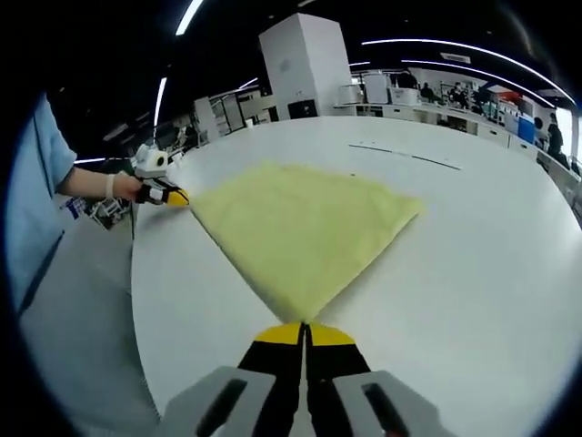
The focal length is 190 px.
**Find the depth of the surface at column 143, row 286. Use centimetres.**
19.3

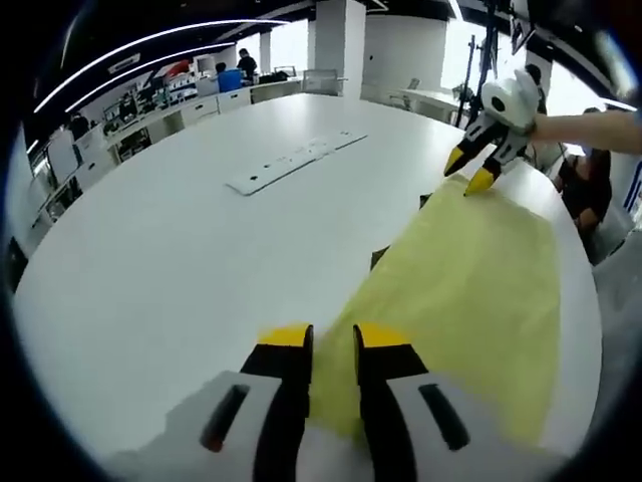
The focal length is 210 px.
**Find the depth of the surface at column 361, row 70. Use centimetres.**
330.6

